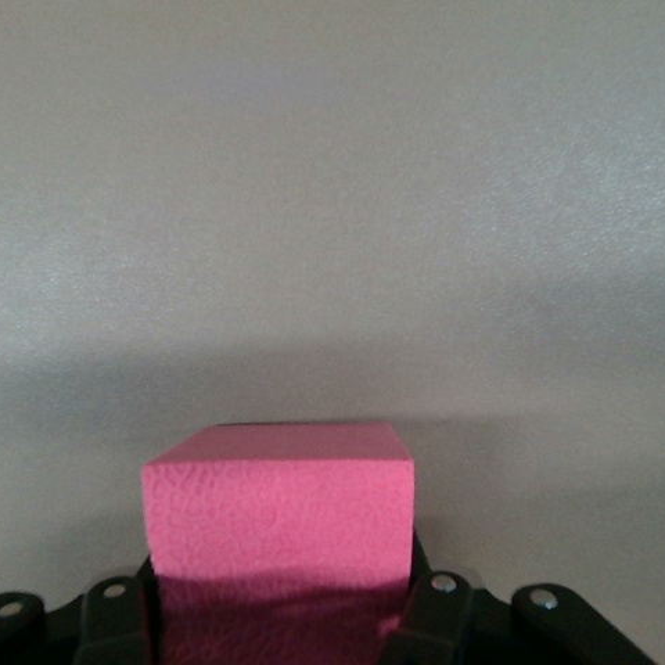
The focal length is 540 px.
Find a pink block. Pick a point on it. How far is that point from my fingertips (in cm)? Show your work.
Where the fingertips would meet: pixel (293, 529), depth ≈ 16.4 cm
Pink block: pixel (280, 522), depth ≈ 11.6 cm
Ahead = object depth - fingertip depth = 11.6 - 16.4 = -4.8 cm
Right of the fingertips ≈ 0.0 cm
Down from the fingertips ≈ -1.9 cm
Distance = √(ahead² + right² + down²) = √((-4.8)² + 0.0² + (-1.9)²) = 5.2 cm
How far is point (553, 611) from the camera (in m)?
0.102
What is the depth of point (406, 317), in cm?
16.7
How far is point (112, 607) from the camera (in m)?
0.106
